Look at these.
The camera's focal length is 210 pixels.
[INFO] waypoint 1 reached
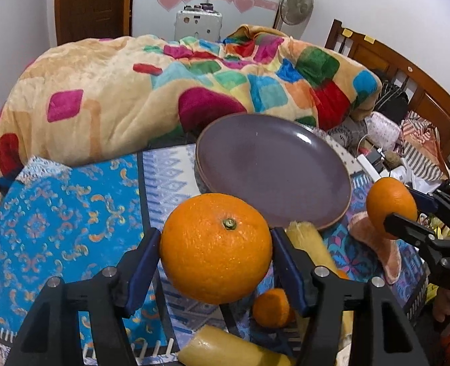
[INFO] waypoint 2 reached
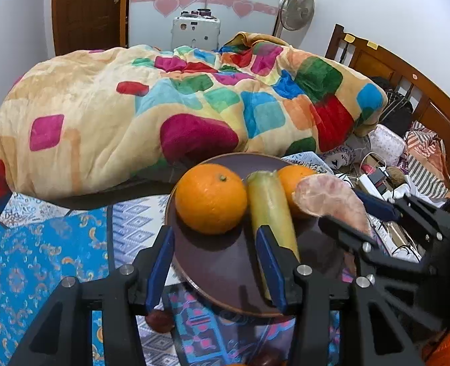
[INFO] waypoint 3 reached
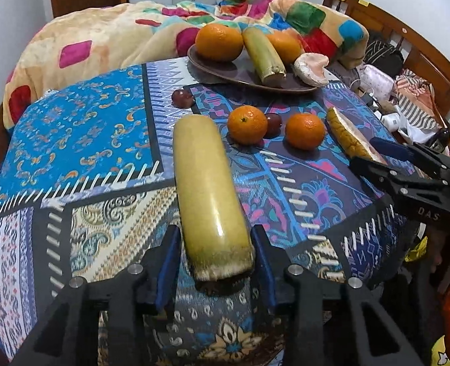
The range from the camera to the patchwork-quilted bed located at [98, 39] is 14 inches.
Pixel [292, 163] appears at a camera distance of 7 inches.
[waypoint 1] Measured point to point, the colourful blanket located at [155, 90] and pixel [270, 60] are 22 inches apart.
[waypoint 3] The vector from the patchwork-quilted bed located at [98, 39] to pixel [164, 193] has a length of 20 inches.
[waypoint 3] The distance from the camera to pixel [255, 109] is 6 inches.
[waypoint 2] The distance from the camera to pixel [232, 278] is 7 inches.
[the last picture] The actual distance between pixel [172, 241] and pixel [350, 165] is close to 7 inches.
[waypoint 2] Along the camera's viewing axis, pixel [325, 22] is 45 inches out.
